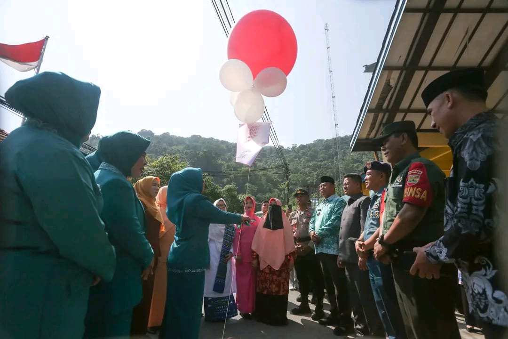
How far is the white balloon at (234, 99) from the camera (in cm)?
419.1
